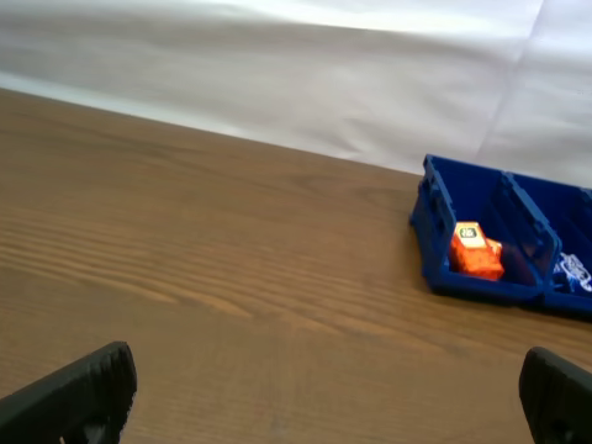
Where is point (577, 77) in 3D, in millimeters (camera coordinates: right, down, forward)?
(369, -190, 499)

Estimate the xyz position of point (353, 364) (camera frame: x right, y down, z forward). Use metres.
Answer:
(0.044, 0.107, 0.299)

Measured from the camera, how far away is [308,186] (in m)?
0.523

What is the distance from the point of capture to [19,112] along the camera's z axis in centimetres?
57.3

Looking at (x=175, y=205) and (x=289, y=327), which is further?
(x=175, y=205)

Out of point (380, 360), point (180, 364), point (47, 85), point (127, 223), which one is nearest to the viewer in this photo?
point (180, 364)

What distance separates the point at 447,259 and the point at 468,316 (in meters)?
0.059

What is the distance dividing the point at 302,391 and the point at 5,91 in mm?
649

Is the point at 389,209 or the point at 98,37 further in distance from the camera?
the point at 98,37

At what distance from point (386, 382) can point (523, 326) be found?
163 millimetres

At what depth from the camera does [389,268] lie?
403 mm

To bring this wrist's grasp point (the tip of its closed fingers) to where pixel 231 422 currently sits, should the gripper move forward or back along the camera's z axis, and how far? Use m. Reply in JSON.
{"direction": "forward", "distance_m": 0.153}

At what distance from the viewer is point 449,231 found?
1.160ft

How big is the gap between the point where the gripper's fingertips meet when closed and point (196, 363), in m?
0.211

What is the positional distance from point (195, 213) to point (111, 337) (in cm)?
17.2

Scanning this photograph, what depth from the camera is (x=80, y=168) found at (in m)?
0.477

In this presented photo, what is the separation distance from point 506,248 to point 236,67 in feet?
1.391

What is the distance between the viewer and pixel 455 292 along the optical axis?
38.3cm

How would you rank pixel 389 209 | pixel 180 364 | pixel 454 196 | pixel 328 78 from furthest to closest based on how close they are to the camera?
pixel 328 78 → pixel 389 209 → pixel 454 196 → pixel 180 364

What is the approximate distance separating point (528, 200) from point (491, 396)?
0.208m

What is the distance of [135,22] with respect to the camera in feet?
1.840

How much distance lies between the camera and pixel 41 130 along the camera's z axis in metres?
0.540

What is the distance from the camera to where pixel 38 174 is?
1.479ft

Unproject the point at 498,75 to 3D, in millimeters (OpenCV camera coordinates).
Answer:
(268, -193, 510)

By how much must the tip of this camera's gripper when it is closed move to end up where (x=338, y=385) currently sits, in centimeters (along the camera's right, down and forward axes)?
(2.5, 8.0, 18.5)

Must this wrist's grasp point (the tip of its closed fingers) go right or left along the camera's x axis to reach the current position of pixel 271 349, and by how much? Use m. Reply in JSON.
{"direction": "left", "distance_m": 0.024}
